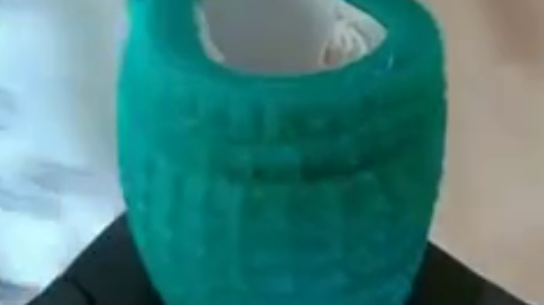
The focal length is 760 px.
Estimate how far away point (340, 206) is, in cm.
6.5
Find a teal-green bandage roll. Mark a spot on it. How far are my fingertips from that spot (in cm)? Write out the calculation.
Where the fingertips would meet: pixel (263, 224), depth ≈ 11.0 cm
Teal-green bandage roll: pixel (268, 236), depth ≈ 6.5 cm
Ahead = object depth - fingertip depth = 6.5 - 11.0 = -4.5 cm
Right of the fingertips ≈ -0.4 cm
Down from the fingertips ≈ -0.7 cm
Straight-line distance = √(ahead² + right² + down²) = √((-4.5)² + (-0.4)² + (-0.7)²) = 4.6 cm
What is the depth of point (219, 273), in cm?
6.7
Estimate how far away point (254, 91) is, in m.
0.063
